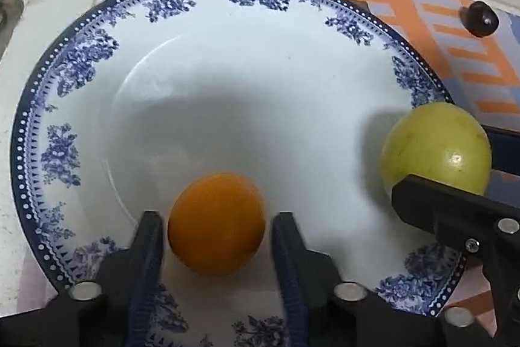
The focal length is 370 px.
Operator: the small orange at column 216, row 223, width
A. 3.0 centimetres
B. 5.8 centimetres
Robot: A
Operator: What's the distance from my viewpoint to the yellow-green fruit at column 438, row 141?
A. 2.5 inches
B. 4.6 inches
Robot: B
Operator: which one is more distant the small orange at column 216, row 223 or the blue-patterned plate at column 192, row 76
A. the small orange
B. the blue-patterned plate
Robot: B
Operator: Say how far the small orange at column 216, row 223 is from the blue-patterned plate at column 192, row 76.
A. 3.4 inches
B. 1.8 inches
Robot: A
